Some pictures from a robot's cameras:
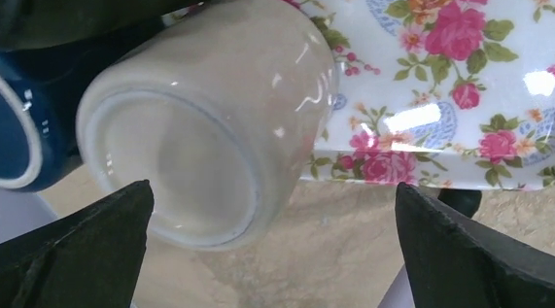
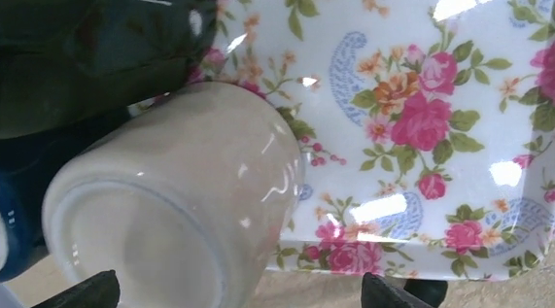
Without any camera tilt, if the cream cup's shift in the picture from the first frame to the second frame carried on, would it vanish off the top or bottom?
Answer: bottom
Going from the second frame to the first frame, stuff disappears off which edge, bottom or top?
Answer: top
